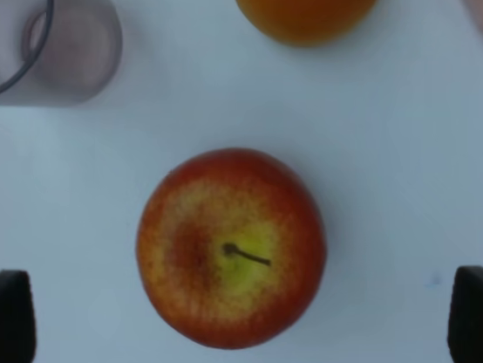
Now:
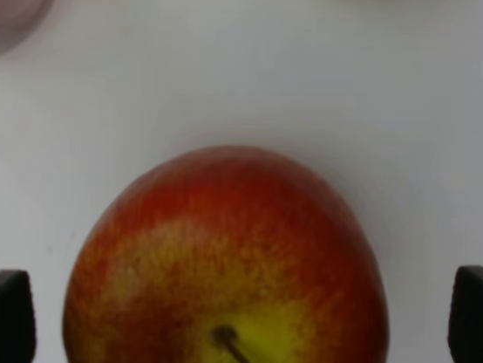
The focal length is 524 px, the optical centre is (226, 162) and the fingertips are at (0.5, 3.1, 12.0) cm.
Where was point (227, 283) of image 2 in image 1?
[230, 212]
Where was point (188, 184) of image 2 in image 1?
[206, 162]
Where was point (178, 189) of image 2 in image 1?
[200, 165]
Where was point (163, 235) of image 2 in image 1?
[194, 186]
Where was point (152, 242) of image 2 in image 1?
[187, 191]
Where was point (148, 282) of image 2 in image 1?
[187, 213]
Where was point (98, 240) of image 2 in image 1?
[156, 195]
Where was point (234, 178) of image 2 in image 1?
[230, 158]
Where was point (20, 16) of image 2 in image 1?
[94, 79]
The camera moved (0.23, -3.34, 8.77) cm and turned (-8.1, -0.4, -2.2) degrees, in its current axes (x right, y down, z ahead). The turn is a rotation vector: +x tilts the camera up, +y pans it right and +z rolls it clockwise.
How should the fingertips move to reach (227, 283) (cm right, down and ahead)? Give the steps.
In image 1: (230, 212)
Lens distortion: small
With the camera's turn undone = (230, 212) rotated by (8.1, 0.4, 2.2) degrees = (233, 138)
Parallax in y = 138 - 283 = -145 px
Pixels from centre = 138 - 162 = -24 px
Depth = (focal length × move down - pixels from centre × move ahead) / parallax = (524 × (-3.34) - (-24) × 8.77) / (-145) = (-1750.16 - (-210.48)) / (-145) = -1539.68 / (-145) = 10.6 cm
Right of the camera = (x - centre x) × depth / focal length = (227 - 226) × 10.6 / 524 = 0.0 cm
Down from the camera = (y - centre y) × depth / focal length = (283 - 162) × 10.6 / 524 = 2.4 cm
Offset = (right, down, depth) - fingertips = (0.0, 2.4, 10.6) - (0.5, 3.1, 12.0) = (-0.5, -0.7, -1.4) cm
Between the fingers? maybe
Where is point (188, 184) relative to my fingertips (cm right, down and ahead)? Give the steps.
In image 1: (206, 162)
Lens distortion: small
With the camera's turn undone = (206, 162) rotated by (8.1, 0.4, 2.2) degrees = (211, 87)
Parallax in y = 87 - 184 = -97 px
Pixels from centre = 87 - 162 = -75 px
Depth = (focal length × move down - pixels from centre × move ahead) / parallax = (524 × (-3.34) - (-75) × 8.77) / (-97) = (-1750.16 - (-657.75)) / (-97) = -1092.41 / (-97) = 11.3 cm
Right of the camera = (x - centre x) × depth / focal length = (188 - 226) × 11.3 / 524 = -0.8 cm
Down from the camera = (y - centre y) × depth / focal length = (184 - 162) × 11.3 / 524 = 0.5 cm
Offset = (right, down, depth) - fingertips = (-0.8, 0.5, 11.3) - (0.5, 3.1, 12.0) = (-1.3, -2.6, -0.7) cm
Between the fingers? no
